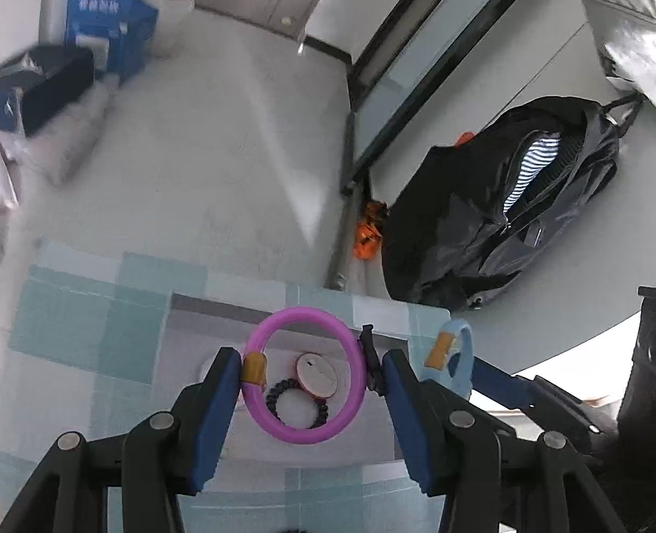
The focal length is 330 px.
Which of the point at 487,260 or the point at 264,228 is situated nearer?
the point at 487,260

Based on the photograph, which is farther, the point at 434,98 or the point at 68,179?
the point at 434,98

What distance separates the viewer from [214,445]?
0.249 feet

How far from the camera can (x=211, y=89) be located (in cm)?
112.2

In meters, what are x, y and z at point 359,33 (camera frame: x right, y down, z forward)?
(0.235, -1.573, 1.821)

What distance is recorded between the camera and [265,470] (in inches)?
8.11

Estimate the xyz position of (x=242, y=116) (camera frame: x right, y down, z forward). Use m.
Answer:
(-0.310, -0.561, 1.112)

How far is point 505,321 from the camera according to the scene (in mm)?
497

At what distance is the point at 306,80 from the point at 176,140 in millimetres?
932

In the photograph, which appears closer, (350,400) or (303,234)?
(350,400)

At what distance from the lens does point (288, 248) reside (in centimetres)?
89.4

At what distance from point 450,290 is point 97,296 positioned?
0.461 metres

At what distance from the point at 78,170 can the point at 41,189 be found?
0.393 ft

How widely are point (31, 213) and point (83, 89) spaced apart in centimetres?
38.5

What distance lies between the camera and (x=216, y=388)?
8.9 centimetres

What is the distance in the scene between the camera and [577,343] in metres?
0.362

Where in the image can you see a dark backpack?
(514, 212)

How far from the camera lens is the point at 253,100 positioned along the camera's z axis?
120.1 centimetres

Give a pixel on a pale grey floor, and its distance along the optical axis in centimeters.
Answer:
[230,153], 97.7 centimeters
